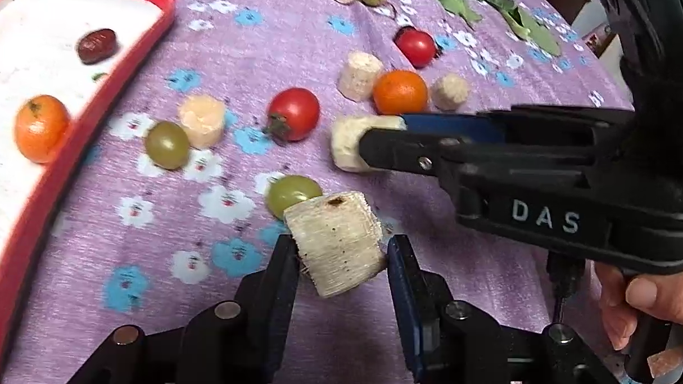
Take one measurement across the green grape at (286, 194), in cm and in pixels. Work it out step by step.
Real span: about 2.5 cm
Opposite edges: (268, 206), (311, 179)
Span in pixels = sqrt((311 - 268)^2 + (206 - 179)^2) = 51 px
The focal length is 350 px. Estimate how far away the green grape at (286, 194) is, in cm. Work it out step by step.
Distance = focal length * real span / span in pixels = 350 * 2.5 / 51 = 17.2 cm
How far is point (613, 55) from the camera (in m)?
1.11
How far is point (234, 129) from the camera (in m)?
0.20
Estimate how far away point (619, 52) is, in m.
1.08
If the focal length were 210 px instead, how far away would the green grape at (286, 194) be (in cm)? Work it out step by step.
Distance = focal length * real span / span in pixels = 210 * 2.5 / 51 = 10.3 cm
